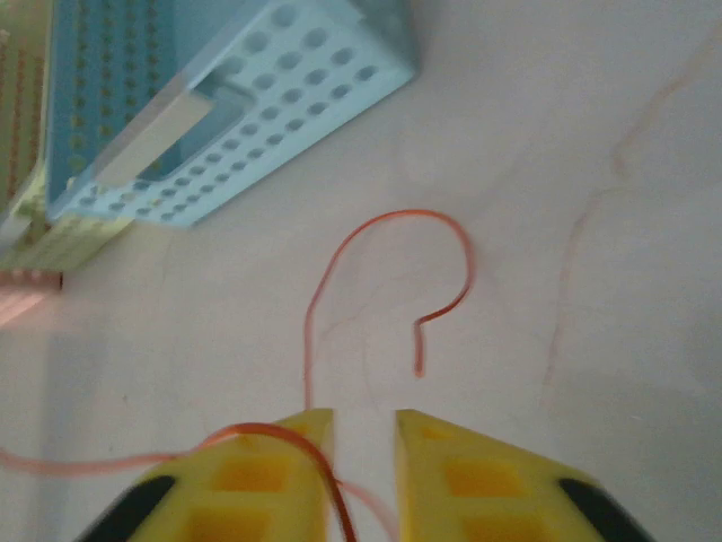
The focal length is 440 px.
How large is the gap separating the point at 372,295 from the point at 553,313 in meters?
0.076

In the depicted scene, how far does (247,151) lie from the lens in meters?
0.220

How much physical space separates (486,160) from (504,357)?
7.4cm

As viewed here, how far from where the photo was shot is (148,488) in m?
0.062

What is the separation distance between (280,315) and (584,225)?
0.149 metres

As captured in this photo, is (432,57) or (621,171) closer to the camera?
(621,171)

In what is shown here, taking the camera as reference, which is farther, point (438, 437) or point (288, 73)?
point (288, 73)

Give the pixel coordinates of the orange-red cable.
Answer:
(420, 212)

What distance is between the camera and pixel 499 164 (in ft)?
0.544

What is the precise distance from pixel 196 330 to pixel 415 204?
0.169 m

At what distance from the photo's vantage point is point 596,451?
0.437 feet

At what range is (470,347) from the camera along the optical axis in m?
0.163

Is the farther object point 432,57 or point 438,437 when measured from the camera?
point 432,57

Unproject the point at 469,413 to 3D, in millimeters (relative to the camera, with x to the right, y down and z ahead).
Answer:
(40, 52, 160)

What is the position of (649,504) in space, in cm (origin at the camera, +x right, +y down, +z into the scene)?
(8.2, 6.5, 12.3)

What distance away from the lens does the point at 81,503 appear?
0.351 m

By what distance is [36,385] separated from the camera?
456mm

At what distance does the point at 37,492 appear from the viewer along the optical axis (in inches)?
16.30
